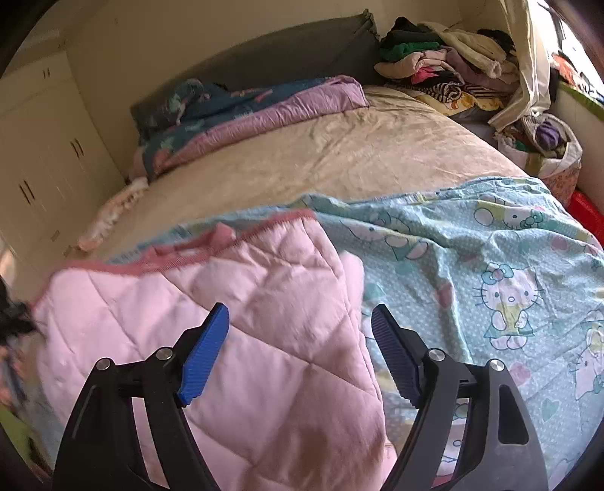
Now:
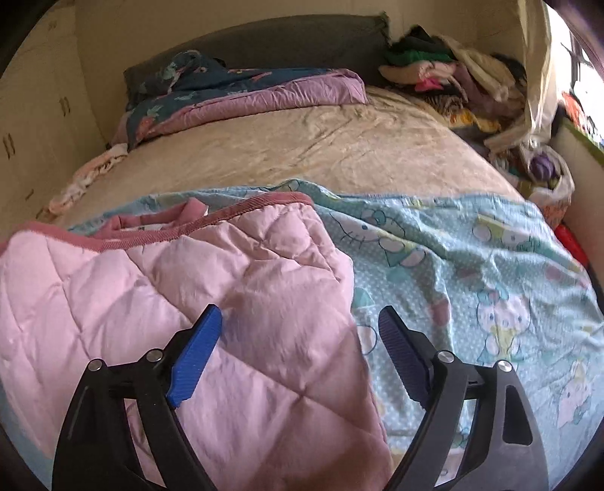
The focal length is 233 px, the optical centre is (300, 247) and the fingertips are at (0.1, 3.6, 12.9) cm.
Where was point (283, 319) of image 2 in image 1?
[294, 308]
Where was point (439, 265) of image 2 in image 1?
[441, 254]
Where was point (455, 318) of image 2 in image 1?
[460, 300]
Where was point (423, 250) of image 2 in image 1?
[425, 242]
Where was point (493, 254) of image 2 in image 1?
[493, 235]
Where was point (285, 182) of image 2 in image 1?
[299, 198]
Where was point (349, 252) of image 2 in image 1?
[361, 253]
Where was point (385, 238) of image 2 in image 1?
[391, 236]
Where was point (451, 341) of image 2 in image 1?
[456, 321]
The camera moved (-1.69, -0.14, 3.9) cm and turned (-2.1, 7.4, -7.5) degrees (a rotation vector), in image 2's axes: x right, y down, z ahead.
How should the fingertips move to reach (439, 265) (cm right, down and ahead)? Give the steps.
Same point in image 1: (441, 254)
Lens distortion: significant, but it mostly cancels in the depth
Corrected for the turn = (441, 254) rotated by (2.1, -7.4, 7.5) degrees = (401, 261)
Parallax in x = 401 - 439 = -38 px
Pixels from centre = 401 - 300 = 101 px
Depth = (focal length * move right - pixels from centre * move ahead) / parallax = (233 * (-1.69) - 101 * 3.9) / (-38) = (-393.77 - 393.9) / (-38) = -787.67 / (-38) = 20.7 cm
Right of the camera: about 14.2 cm
Down from the camera: about 1.8 cm
Offset = (right, down, depth) - fingertips = (14.2, 1.8, 20.7) - (0.1, 3.6, 12.9) = (14.1, -1.8, 7.8) cm
If I closed now, would that point be between the fingertips? no
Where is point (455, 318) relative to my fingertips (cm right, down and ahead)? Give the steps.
Same point in image 1: (460, 300)
Lens distortion: significant, but it mostly cancels in the depth
Corrected for the turn = (460, 300) rotated by (2.1, -7.4, 7.5) degrees = (411, 304)
Parallax in x = 411 - 455 = -44 px
Pixels from centre = 411 - 300 = 111 px
Depth = (focal length * move right - pixels from centre * move ahead) / parallax = (233 * (-1.69) - 111 * 3.9) / (-44) = (-393.77 - 432.9) / (-44) = -826.67 / (-44) = 18.8 cm
Right of the camera: about 15.6 cm
Down from the camera: about 7.1 cm
Offset = (right, down, depth) - fingertips = (15.6, 7.1, 18.8) - (0.1, 3.6, 12.9) = (15.5, 3.5, 5.9) cm
If I closed now, would that point be between the fingertips? no
